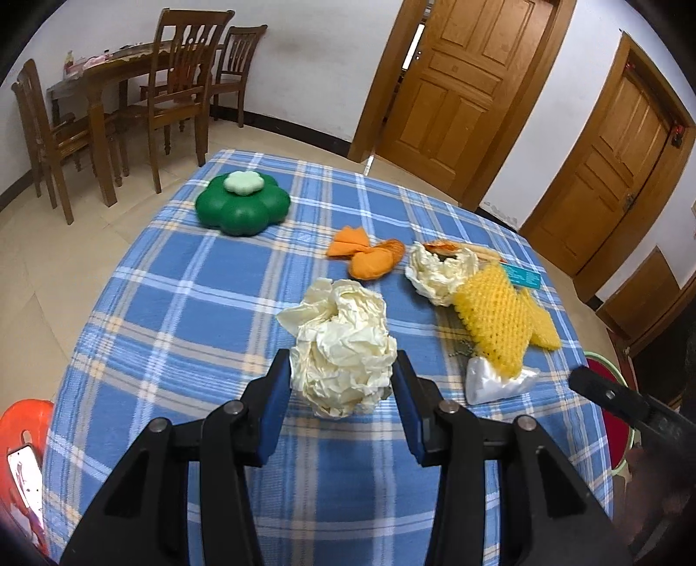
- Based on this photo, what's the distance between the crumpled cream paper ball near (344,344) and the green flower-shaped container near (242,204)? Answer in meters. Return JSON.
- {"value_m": 0.179}
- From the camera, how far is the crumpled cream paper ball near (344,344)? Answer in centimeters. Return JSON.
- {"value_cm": 10.1}
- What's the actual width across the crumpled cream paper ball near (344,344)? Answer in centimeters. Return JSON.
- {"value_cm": 4.3}
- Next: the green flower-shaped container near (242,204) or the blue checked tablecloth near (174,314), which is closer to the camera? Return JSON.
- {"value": "blue checked tablecloth"}
